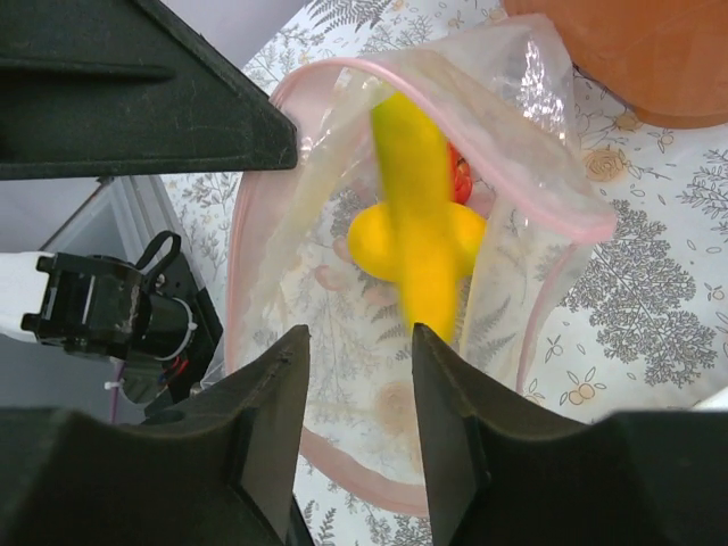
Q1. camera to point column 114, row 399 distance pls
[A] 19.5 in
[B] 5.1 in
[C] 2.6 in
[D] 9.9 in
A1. A

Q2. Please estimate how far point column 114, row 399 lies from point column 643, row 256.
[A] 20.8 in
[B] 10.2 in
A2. A

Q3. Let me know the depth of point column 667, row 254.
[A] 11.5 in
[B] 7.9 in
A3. A

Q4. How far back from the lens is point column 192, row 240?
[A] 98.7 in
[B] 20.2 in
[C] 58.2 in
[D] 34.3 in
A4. B

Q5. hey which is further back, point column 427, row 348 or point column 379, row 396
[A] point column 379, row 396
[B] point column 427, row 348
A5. A

